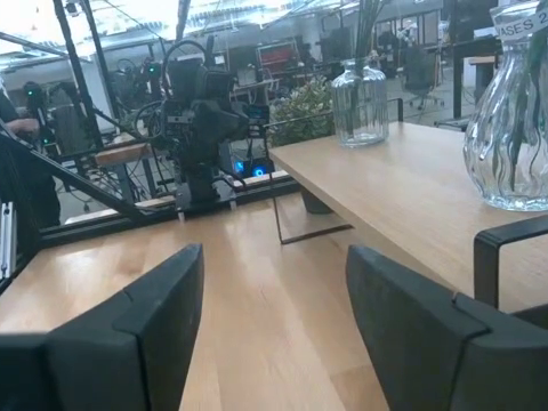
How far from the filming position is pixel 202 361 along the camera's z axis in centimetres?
35.6

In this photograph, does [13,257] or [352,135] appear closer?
[352,135]

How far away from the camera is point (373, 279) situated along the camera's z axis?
0.087 meters

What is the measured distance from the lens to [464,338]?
2.34 inches

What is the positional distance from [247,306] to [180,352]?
0.357 metres

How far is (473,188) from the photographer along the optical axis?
27.6 cm

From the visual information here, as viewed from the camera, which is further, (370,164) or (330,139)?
(330,139)

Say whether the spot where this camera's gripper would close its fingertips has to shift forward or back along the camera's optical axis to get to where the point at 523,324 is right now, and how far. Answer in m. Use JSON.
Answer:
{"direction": "back", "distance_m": 0.046}

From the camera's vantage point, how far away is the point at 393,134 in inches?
18.96

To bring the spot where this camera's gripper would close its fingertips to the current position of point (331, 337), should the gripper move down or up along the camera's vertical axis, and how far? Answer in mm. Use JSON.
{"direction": "down", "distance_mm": 111}

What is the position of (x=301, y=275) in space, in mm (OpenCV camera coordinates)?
(35, 91, 483)

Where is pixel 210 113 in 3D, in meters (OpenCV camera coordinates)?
(-0.101, -0.146, 0.578)

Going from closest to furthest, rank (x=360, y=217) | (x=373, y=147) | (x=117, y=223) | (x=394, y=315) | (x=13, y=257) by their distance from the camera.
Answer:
(x=394, y=315)
(x=360, y=217)
(x=373, y=147)
(x=13, y=257)
(x=117, y=223)

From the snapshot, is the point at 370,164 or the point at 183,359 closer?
the point at 183,359

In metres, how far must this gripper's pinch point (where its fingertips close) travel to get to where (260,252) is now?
0.453

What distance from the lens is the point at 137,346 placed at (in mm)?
63

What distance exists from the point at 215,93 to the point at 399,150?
32.5 centimetres

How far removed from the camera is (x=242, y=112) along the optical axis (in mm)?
591

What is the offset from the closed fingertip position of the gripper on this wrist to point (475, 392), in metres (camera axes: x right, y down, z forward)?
(0.030, 0.009, -0.053)

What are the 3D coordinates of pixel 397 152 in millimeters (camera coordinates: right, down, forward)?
(129, -56, 401)

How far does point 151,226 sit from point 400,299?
71.6 centimetres

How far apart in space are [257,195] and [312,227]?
20.7 centimetres

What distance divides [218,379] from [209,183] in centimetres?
46.9

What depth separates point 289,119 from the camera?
58.1 cm

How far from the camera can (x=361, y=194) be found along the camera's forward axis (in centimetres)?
30.5

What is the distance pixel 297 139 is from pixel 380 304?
1.673 ft

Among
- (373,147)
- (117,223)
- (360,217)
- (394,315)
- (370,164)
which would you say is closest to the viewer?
(394,315)
